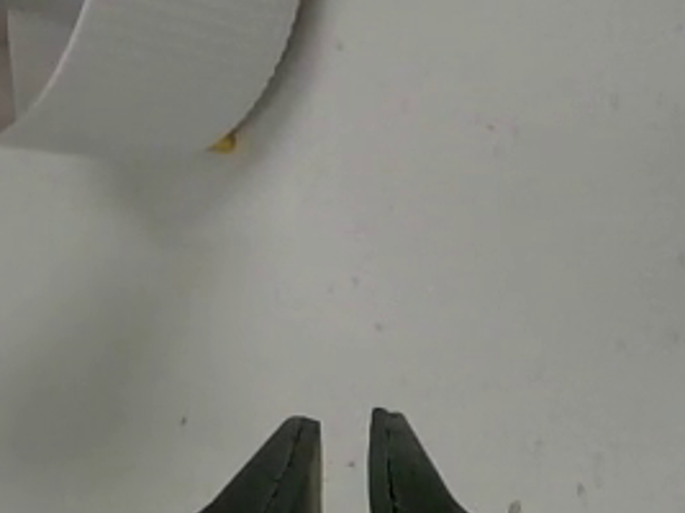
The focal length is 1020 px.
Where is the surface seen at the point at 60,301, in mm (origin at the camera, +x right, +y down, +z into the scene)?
(-140, 23, 510)

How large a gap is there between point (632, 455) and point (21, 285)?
371 millimetres

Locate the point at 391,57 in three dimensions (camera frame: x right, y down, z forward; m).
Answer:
(0.017, -0.067, 0.346)

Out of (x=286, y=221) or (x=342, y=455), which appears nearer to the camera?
(x=342, y=455)

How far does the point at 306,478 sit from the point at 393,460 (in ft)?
0.042

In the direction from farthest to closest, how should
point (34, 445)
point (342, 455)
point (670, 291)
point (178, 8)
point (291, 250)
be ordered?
point (34, 445) > point (291, 250) > point (342, 455) > point (178, 8) > point (670, 291)

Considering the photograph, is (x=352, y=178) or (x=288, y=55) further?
(x=288, y=55)

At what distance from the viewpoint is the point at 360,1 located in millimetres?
360

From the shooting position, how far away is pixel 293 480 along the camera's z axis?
0.115 meters

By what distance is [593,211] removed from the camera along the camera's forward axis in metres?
0.283

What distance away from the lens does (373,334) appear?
34.3 centimetres

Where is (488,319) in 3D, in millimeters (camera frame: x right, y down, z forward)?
(45, 19, 307)

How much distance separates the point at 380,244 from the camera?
1.129 feet

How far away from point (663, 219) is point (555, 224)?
35 millimetres

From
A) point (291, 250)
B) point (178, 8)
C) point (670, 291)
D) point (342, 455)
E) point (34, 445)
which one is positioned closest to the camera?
point (670, 291)

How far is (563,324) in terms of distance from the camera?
11.31 inches

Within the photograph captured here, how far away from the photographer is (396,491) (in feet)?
0.353

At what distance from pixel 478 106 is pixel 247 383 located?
146 millimetres

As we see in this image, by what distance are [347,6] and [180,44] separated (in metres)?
0.064

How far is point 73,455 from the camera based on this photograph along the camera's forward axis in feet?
1.606

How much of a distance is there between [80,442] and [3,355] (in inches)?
3.78

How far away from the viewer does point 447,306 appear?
320mm

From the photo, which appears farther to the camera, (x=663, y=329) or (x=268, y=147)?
(x=268, y=147)
